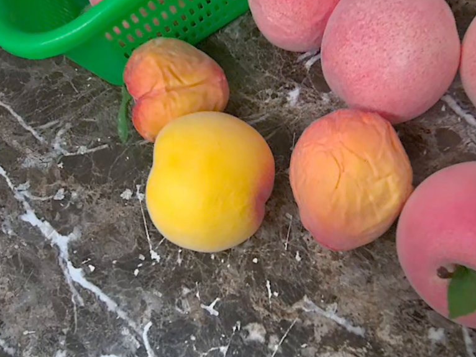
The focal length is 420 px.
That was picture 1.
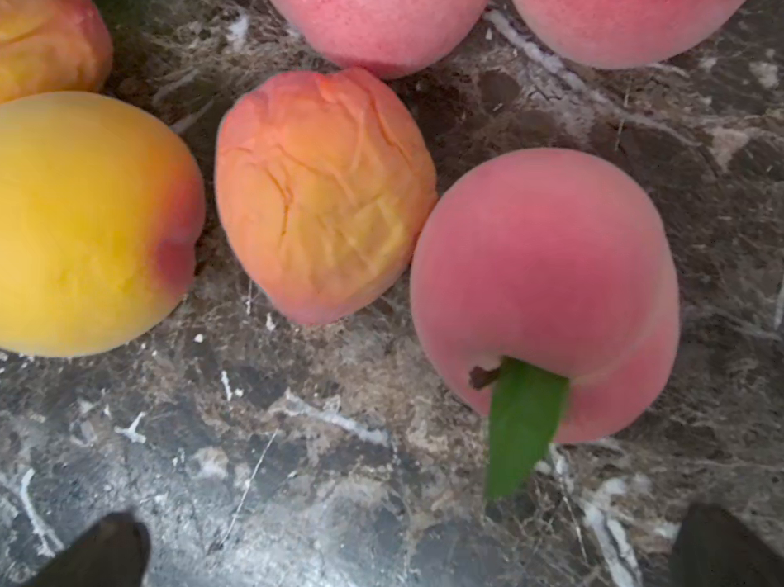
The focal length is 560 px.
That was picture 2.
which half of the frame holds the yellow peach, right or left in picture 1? right
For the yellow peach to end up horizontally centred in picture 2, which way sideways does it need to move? right
